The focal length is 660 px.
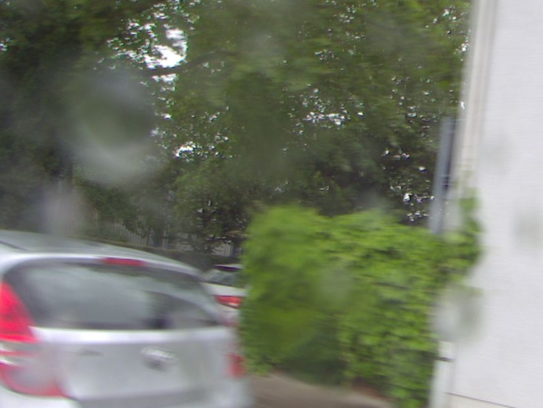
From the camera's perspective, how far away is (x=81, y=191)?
122 feet

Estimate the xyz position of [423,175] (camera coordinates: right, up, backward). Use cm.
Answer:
(581, 110, -2503)

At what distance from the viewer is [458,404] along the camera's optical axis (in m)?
6.75

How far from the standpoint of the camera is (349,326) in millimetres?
7633

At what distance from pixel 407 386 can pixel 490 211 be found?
2059 mm

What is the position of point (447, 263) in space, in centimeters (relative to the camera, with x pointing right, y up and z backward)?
(189, -60, -695)

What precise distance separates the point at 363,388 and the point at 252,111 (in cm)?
515

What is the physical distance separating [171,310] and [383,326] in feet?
11.5

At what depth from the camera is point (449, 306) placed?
22.4ft

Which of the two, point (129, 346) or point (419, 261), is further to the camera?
point (419, 261)

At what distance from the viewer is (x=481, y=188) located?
699 centimetres

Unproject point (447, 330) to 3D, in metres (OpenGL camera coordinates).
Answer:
(1.87, -1.29, -6.86)

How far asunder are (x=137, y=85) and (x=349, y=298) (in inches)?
175

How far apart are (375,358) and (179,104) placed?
15.7 metres

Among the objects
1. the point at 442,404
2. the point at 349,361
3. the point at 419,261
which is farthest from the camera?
the point at 349,361

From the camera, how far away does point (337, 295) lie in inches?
308

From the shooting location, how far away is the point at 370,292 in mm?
7444

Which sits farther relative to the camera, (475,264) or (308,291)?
(308,291)

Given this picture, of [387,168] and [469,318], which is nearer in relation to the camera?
[469,318]

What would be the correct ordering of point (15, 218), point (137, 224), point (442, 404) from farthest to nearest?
point (137, 224)
point (15, 218)
point (442, 404)

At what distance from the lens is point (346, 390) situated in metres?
7.70

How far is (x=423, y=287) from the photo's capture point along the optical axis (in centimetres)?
705

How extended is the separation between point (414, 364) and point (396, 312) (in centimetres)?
60
